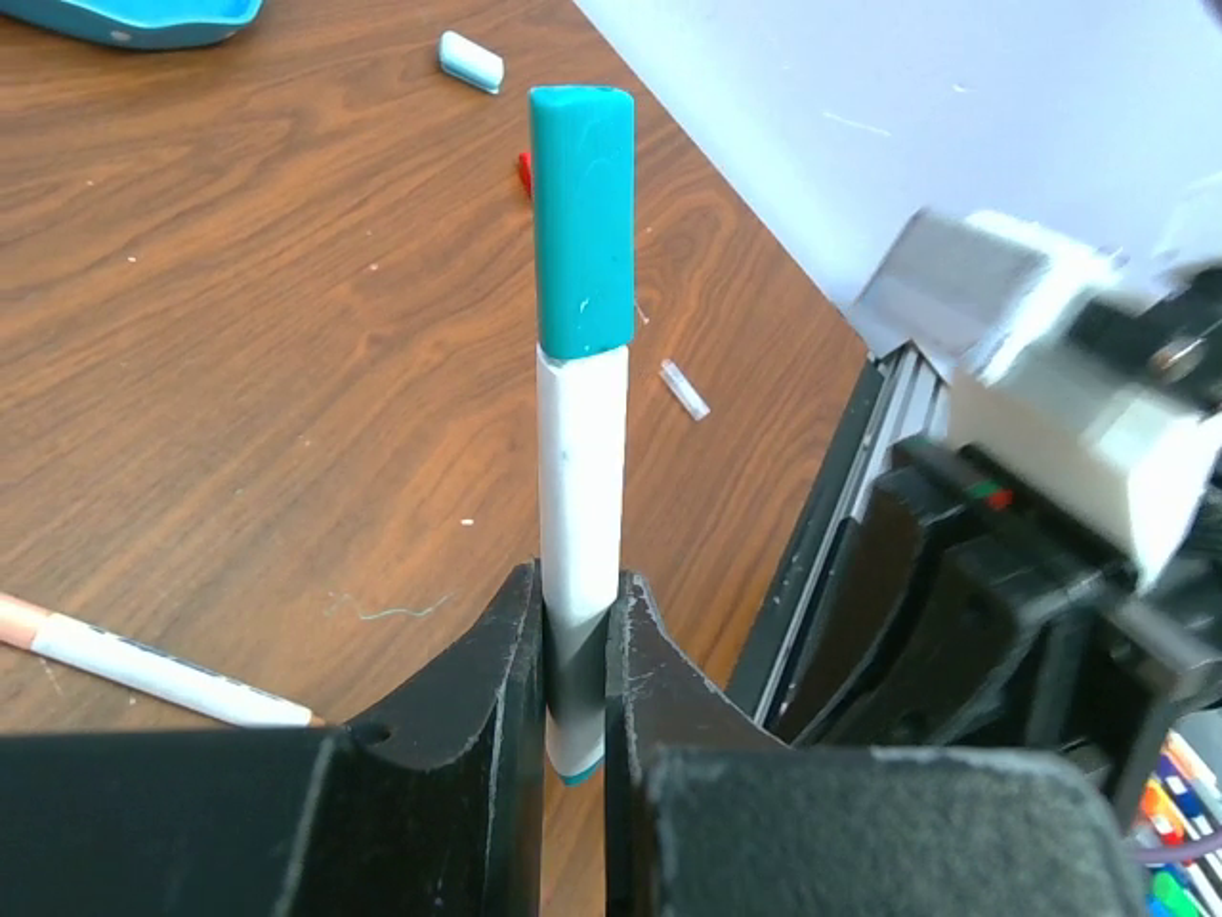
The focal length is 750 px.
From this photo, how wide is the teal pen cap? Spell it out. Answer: One centimetre.
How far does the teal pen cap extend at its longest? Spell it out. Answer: Three centimetres.
